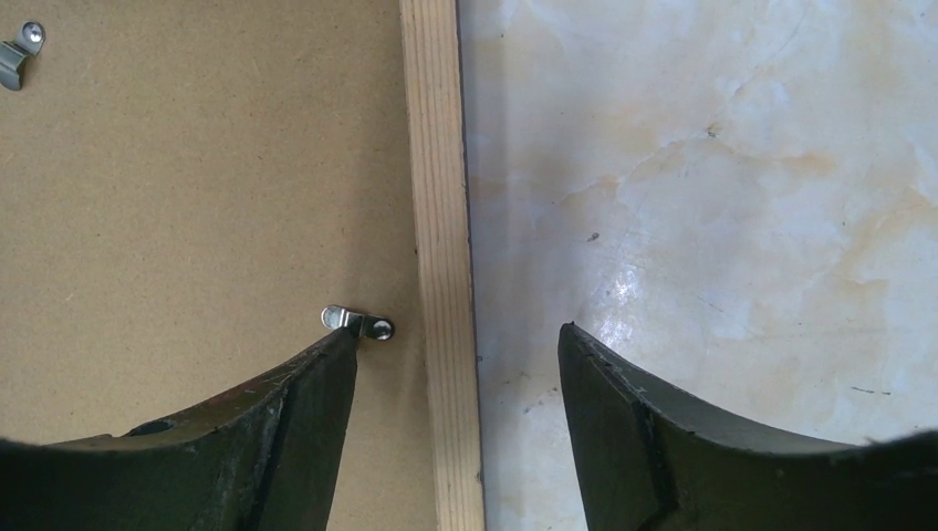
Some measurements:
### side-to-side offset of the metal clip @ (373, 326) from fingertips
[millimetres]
26 millimetres left

